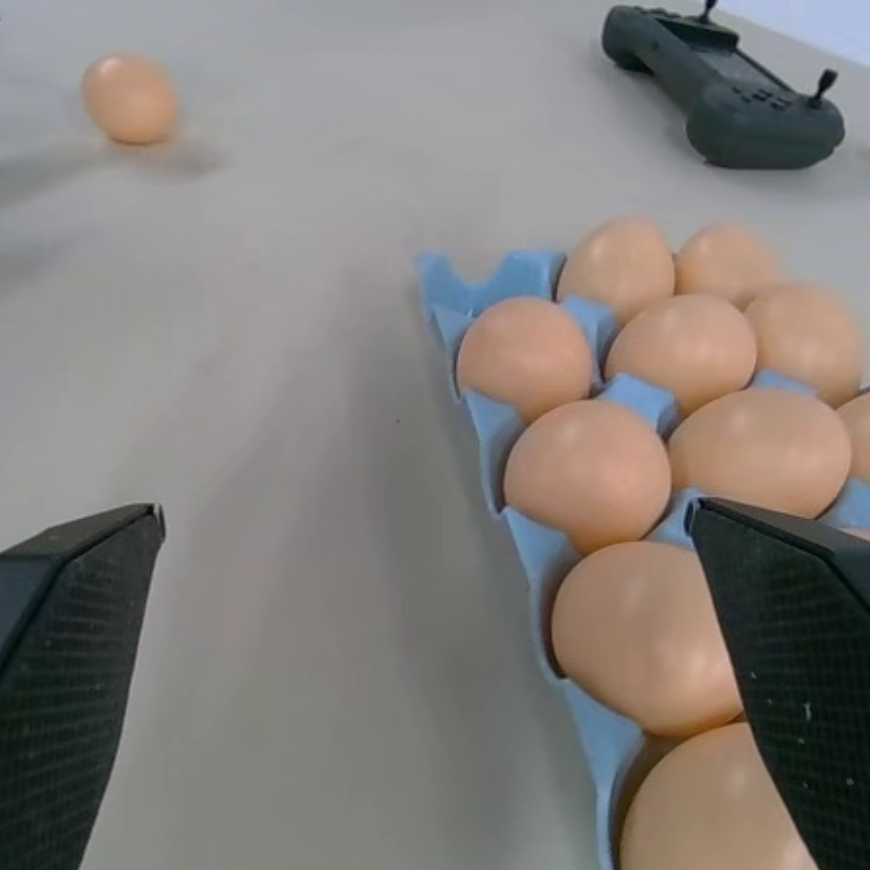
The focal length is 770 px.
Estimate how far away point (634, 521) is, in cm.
18.0
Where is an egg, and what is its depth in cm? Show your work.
Position in the image: (585, 470)
Endpoints: (527, 430), (659, 515)
Span in the image = √((659 - 527)² + (515 - 430)²) = 157 px
Actual span ≈ 3.8 cm
Distance from the camera = focal length · actual span / span in the image = 770 · 3.8 / 157 = 18.6 cm
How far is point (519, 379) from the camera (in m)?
0.216
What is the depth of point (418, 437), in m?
0.253
